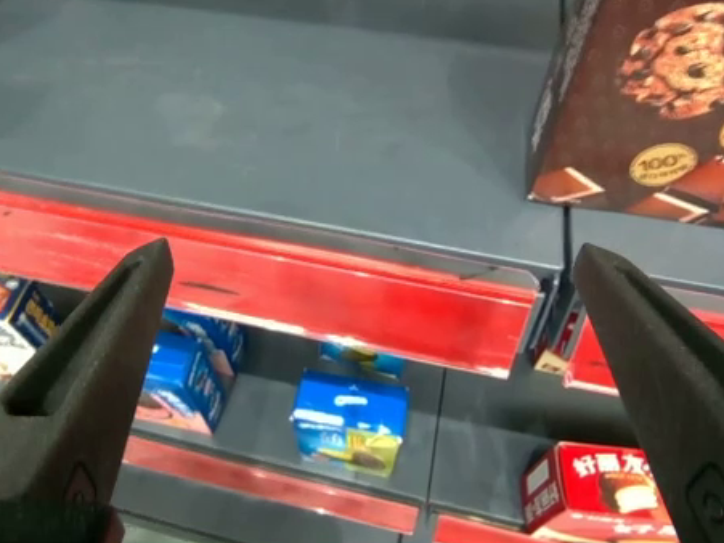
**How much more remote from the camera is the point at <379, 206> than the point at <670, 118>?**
around 4.0 centimeters

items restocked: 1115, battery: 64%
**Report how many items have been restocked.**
1115 items have been restocked.

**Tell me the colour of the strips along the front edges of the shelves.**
The strips are red.

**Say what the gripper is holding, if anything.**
nothing

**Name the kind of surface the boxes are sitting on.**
store-style shelves

